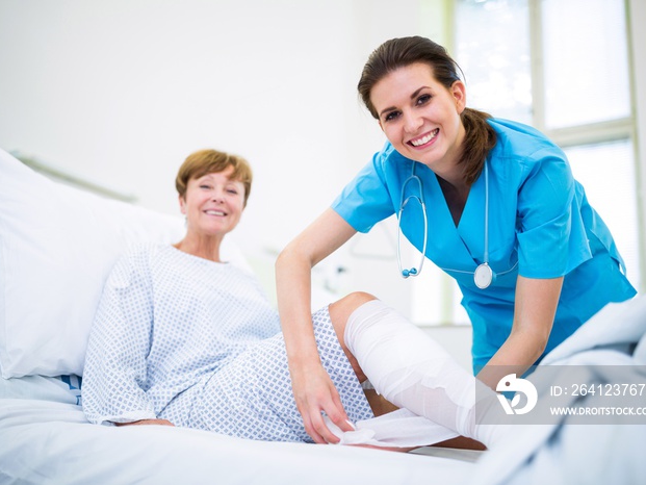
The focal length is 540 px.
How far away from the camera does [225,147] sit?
2273mm

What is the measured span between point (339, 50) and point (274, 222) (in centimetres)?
124

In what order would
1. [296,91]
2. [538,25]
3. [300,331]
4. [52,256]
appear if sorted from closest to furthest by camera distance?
[300,331], [52,256], [296,91], [538,25]

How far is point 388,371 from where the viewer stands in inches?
31.8

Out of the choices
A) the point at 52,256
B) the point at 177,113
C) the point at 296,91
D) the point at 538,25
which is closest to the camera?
the point at 52,256

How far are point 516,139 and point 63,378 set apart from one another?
1.05 meters

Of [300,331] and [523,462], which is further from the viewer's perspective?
[300,331]

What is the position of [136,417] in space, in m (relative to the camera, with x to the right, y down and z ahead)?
(-0.33, 0.31, 0.94)

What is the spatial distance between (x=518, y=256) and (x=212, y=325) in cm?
65

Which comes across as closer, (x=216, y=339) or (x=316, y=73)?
(x=216, y=339)

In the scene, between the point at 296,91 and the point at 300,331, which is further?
the point at 296,91

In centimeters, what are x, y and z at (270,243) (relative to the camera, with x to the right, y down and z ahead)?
(-25, 0, 256)

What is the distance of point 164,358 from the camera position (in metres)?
1.14

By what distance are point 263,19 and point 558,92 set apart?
1.95 metres

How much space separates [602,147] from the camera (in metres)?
3.27

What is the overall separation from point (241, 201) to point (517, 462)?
1.14 meters

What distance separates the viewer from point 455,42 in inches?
144

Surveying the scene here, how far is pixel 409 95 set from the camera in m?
1.01

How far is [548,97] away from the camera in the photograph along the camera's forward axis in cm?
342

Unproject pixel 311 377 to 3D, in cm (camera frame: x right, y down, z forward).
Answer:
(-2, 22, 88)

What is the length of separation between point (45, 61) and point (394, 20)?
95.2 inches

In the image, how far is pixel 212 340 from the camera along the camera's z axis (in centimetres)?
116

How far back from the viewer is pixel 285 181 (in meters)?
2.68
